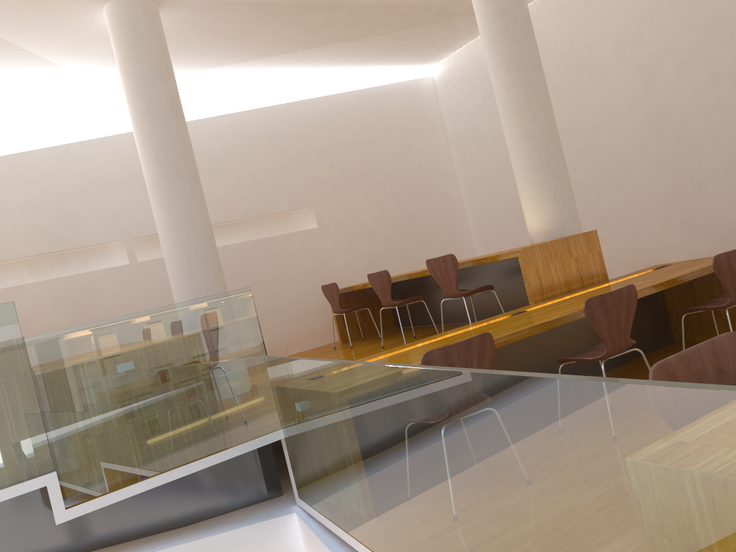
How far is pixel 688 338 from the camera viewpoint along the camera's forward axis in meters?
4.77

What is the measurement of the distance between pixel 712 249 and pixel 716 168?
0.73 meters

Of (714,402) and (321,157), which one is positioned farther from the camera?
(321,157)

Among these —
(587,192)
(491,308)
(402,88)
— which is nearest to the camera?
(491,308)

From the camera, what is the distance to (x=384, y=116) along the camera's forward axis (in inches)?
327

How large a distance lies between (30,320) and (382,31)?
464 centimetres

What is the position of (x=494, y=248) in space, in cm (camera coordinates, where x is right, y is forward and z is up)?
(166, 839, 36)

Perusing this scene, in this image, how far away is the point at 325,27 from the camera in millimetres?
6441

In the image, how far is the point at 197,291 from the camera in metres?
5.02

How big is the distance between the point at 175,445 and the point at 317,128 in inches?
214

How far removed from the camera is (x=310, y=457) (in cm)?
300

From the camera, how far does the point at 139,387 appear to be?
302 cm

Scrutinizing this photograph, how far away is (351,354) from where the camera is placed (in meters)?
5.92

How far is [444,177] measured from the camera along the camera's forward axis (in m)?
8.64

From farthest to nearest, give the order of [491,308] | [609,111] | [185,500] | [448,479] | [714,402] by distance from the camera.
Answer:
[609,111]
[491,308]
[185,500]
[448,479]
[714,402]

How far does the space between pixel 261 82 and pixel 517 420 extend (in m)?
6.96

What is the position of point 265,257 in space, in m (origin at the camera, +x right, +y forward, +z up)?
(-1.18, 7.31, 0.21)

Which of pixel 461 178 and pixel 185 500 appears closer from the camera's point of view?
pixel 185 500

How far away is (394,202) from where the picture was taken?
8.22 metres

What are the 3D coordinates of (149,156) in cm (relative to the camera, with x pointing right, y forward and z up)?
(-173, 503, 95)

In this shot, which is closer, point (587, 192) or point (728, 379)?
point (728, 379)

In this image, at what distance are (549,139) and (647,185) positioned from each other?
1.70 meters

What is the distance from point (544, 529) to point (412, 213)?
7050 mm
